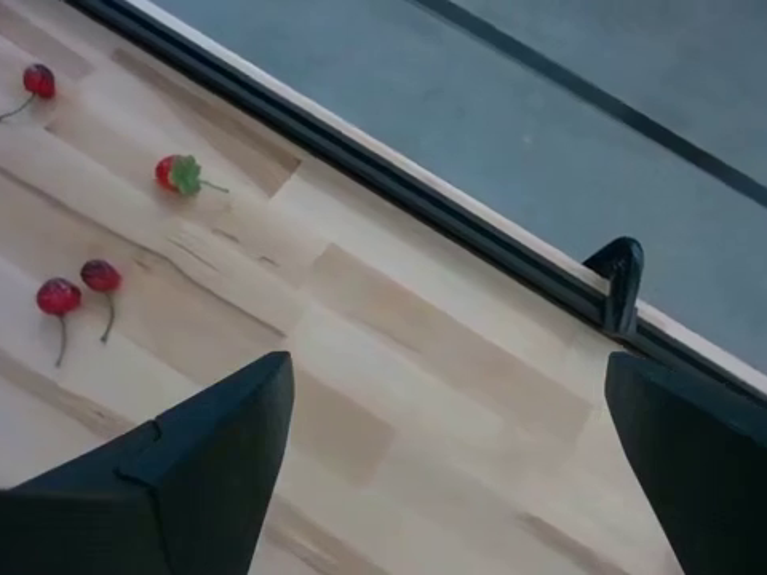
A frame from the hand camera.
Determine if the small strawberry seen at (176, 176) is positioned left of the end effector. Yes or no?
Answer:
Yes.
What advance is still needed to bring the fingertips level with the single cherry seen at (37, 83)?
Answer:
29.7 cm.
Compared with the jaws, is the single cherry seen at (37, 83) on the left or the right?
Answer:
Left.
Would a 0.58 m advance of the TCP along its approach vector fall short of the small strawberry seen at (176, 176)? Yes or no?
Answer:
No.
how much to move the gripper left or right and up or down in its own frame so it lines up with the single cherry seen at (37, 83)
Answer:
28.2 cm left, 6.1 cm up.
